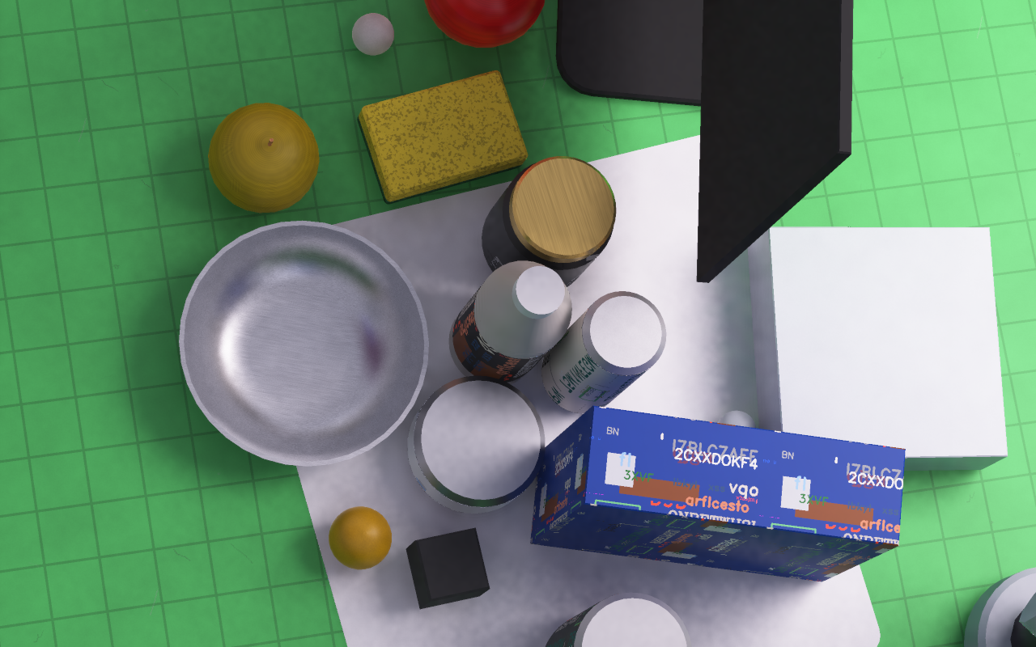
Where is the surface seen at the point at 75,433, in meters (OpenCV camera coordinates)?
(-0.279, 0.070, 1.978)

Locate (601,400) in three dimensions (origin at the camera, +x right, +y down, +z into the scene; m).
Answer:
(0.053, 0.049, 1.999)

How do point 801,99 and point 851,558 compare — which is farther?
point 851,558

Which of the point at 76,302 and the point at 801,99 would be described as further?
the point at 76,302

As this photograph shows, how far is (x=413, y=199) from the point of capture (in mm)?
2054

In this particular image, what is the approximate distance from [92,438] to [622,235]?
0.37 meters

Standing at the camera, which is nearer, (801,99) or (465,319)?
(801,99)

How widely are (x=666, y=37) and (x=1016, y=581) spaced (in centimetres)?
42.8

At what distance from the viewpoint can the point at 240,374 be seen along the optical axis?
6.567 ft

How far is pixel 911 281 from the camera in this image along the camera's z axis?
2051 mm

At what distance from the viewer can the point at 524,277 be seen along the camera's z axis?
6.216 feet

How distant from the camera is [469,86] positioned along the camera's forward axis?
205.1 centimetres

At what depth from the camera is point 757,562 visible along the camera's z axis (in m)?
2.00

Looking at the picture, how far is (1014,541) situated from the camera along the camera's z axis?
6.834 ft

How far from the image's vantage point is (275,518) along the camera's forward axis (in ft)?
6.53

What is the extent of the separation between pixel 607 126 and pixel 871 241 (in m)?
0.19

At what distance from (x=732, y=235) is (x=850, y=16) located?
232 millimetres
